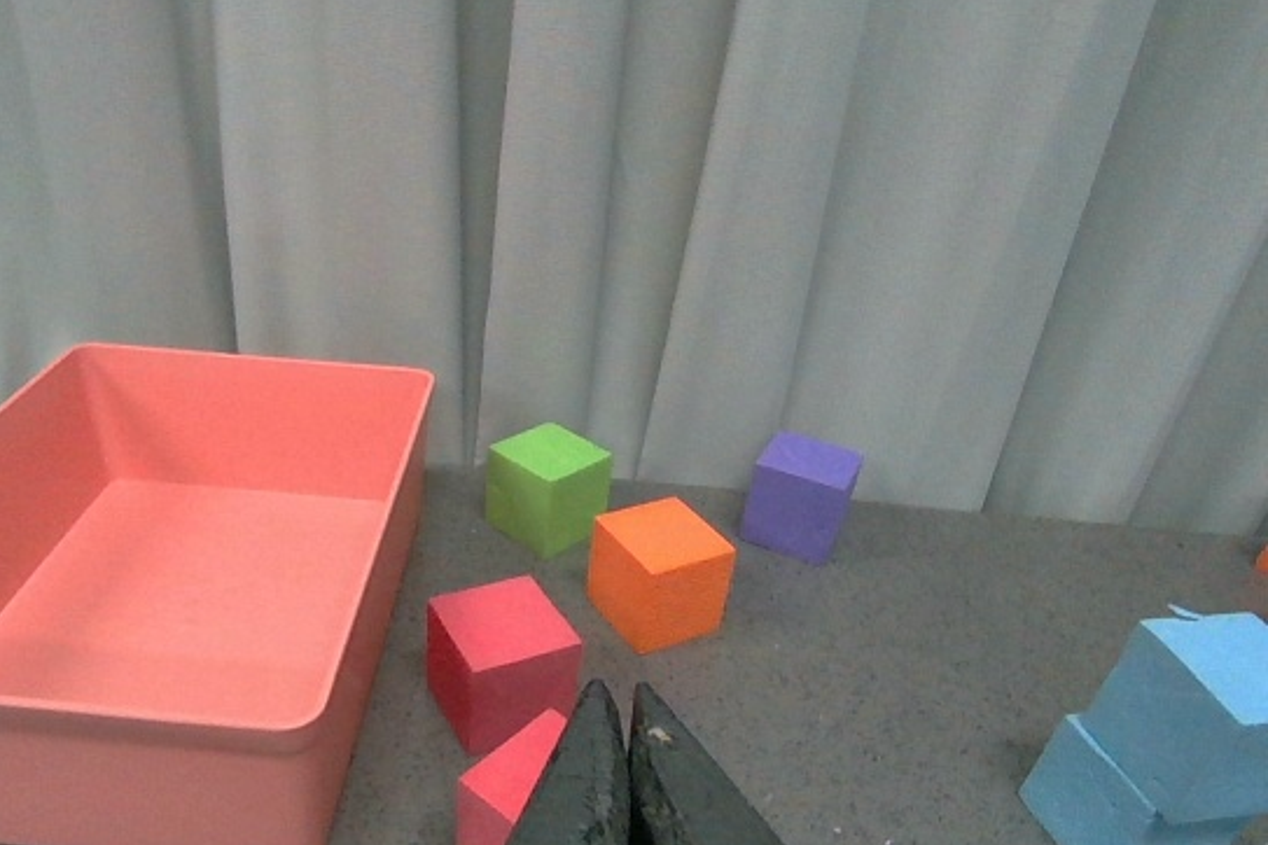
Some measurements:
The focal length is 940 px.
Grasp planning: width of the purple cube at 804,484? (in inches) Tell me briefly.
It's about 2.5 inches across.
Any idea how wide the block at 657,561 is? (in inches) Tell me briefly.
Probably around 3.6 inches.
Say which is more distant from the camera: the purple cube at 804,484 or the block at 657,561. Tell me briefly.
Looks like the purple cube.
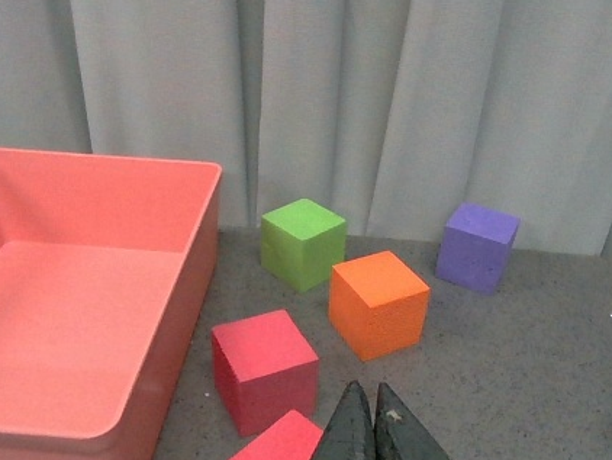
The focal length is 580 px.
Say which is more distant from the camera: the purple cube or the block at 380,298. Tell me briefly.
Looks like the purple cube.
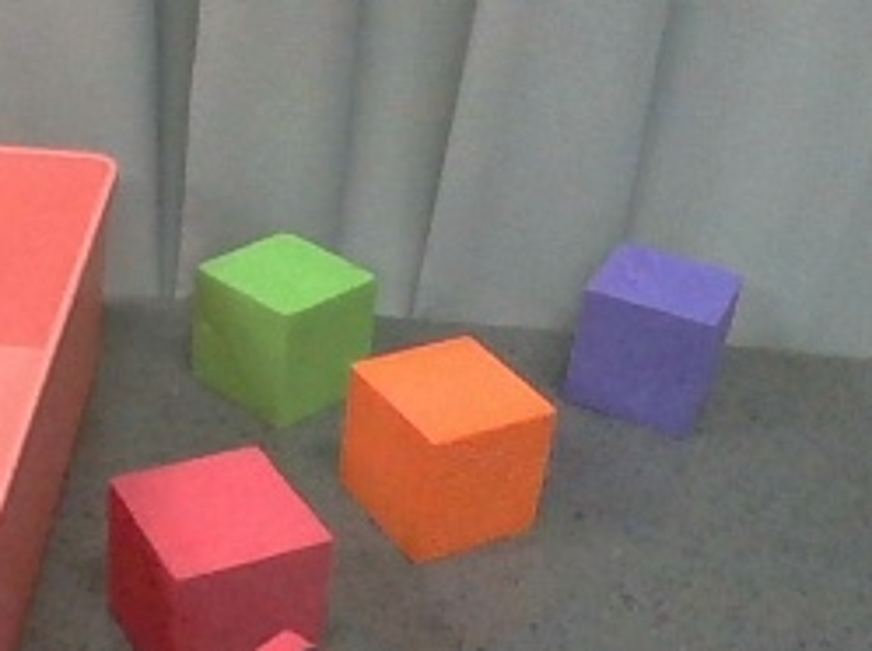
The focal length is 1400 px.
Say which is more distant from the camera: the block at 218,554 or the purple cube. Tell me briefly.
Looks like the purple cube.
